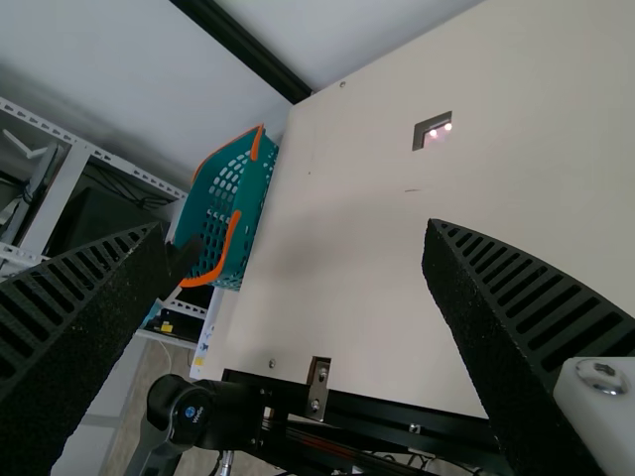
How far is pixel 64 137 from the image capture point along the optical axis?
1.155 metres

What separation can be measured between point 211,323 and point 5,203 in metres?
0.831

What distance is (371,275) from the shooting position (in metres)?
0.549

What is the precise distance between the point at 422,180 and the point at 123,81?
878 millimetres

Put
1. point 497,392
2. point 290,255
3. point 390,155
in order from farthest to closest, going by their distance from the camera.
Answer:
point 290,255, point 390,155, point 497,392

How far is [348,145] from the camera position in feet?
2.313

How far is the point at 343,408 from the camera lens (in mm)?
500

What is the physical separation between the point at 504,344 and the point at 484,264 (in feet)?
0.078

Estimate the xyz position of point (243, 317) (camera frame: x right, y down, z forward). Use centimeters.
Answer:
(-14.0, 14.9, 72.7)

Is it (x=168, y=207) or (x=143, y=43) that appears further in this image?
(x=168, y=207)

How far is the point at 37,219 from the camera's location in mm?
1111

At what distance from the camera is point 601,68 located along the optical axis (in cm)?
42.9

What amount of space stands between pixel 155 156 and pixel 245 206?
751 millimetres

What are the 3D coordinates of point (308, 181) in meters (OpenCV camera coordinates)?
(-0.020, -0.107, 0.752)

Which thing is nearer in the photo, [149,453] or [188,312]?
[149,453]

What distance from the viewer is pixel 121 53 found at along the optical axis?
92.4 centimetres

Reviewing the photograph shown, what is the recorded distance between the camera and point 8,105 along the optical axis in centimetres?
106.1
